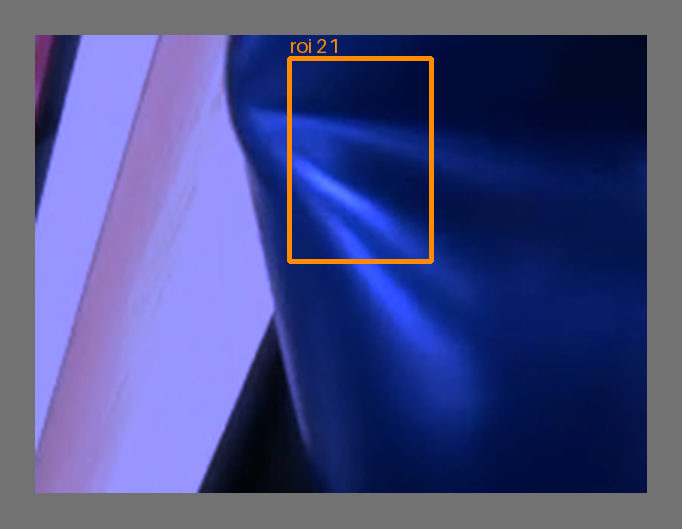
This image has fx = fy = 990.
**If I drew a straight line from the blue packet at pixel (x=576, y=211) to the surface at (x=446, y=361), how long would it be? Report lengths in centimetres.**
Roughly 1.1 centimeters.

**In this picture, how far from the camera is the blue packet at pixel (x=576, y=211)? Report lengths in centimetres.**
Maybe 4.8 centimeters.

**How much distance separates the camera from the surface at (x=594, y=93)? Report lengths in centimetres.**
Its depth is about 4.6 centimeters.

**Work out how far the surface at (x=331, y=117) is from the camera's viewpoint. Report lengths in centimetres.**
Estimated at 5.0 centimeters.

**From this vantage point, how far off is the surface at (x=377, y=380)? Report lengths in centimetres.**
Looks like 5.5 centimeters.

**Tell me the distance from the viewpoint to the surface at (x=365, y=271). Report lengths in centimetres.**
It's about 5.1 centimeters away.

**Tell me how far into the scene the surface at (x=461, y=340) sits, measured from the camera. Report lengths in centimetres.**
About 5.2 centimeters.

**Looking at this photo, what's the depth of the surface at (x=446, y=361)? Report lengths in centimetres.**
5.3 centimeters or so.

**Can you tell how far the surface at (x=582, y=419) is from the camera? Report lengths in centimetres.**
The surface at (x=582, y=419) sits about 5.3 centimeters away.

